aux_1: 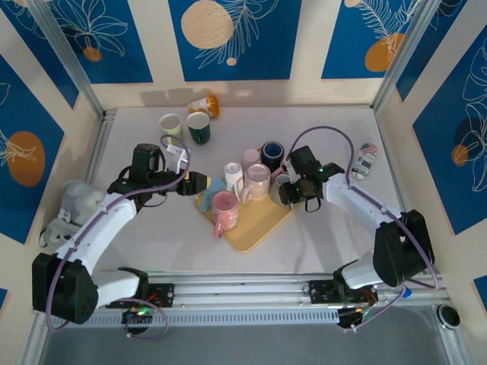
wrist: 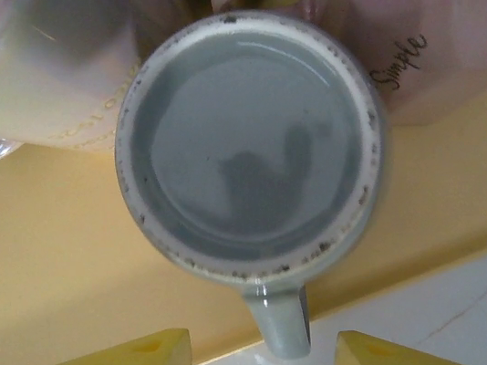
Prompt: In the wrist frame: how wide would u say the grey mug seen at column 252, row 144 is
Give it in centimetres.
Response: 5.4 cm.

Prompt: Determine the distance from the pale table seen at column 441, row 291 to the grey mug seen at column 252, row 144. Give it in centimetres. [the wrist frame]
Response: 13.9 cm.

